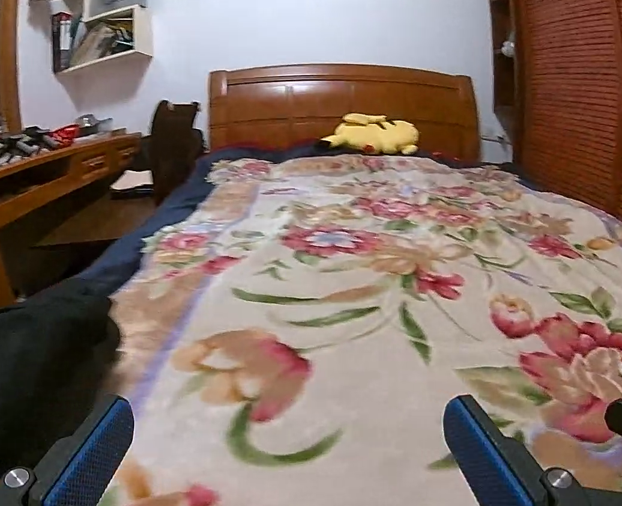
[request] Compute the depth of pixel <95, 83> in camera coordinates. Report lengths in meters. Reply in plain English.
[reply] The z-distance from the camera to pixel <95, 83> is 1.682 meters.
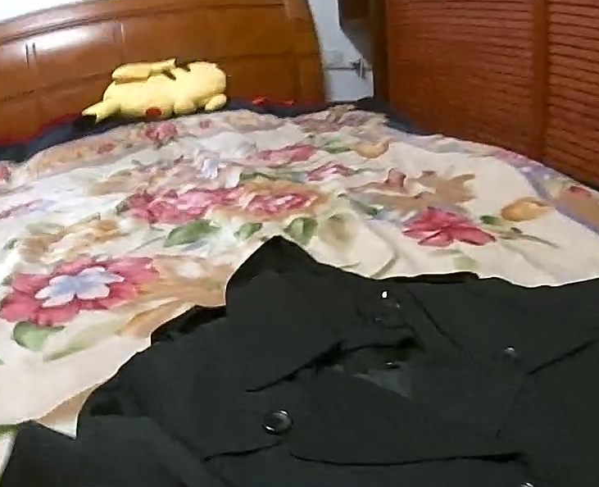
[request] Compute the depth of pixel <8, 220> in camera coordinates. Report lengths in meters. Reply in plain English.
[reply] The z-distance from the camera to pixel <8, 220> is 0.873 meters.
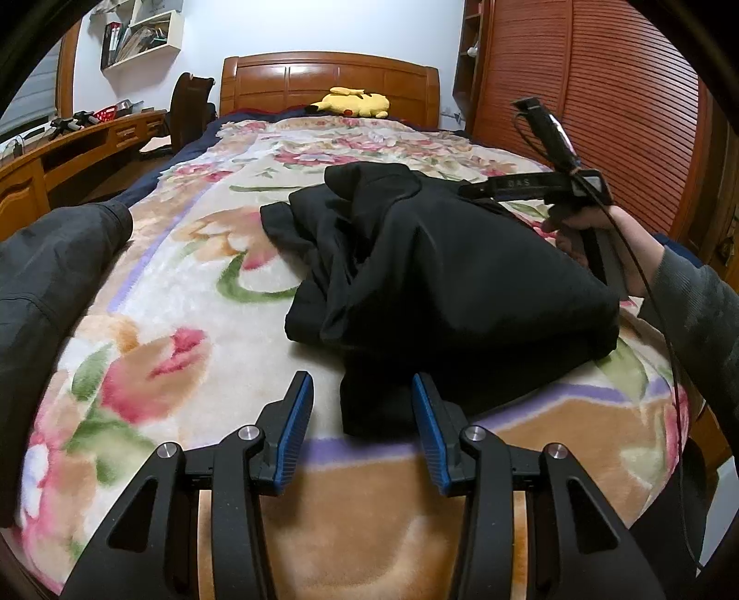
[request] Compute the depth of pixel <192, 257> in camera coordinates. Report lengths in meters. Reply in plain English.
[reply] The z-distance from the camera to pixel <192, 257> is 0.235 meters.
